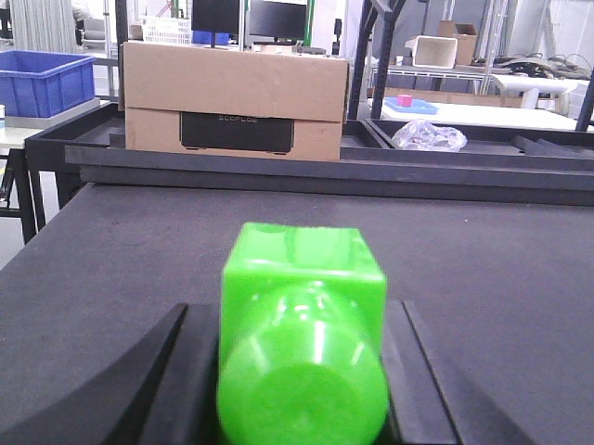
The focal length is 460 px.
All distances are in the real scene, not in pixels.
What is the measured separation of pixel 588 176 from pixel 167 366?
3.871 feet

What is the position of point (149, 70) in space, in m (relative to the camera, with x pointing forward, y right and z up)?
(0.919, -0.274, 0.263)

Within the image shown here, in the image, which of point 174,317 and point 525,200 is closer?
point 174,317

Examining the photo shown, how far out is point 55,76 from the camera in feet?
4.923

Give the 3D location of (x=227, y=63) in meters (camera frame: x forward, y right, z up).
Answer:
(0.925, -0.119, 0.280)

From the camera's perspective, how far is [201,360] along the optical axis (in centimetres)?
9.1

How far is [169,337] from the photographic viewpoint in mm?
97

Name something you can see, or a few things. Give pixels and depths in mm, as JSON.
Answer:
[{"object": "blue bin", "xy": [42, 79], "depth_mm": 1436}, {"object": "cardboard box", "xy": [232, 97], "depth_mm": 944}, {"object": "glossy green block", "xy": [302, 278], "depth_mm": 88}]

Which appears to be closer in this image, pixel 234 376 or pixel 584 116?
pixel 234 376

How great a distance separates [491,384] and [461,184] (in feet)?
1.927

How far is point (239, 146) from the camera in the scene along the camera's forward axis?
980mm

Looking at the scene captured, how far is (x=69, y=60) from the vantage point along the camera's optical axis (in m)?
1.755

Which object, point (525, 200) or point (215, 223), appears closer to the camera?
point (215, 223)

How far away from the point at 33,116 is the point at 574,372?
155.0 centimetres

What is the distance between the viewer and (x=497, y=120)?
2247 millimetres

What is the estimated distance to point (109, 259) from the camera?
2.302 ft

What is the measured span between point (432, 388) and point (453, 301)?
627mm

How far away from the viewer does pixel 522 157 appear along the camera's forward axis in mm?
1275
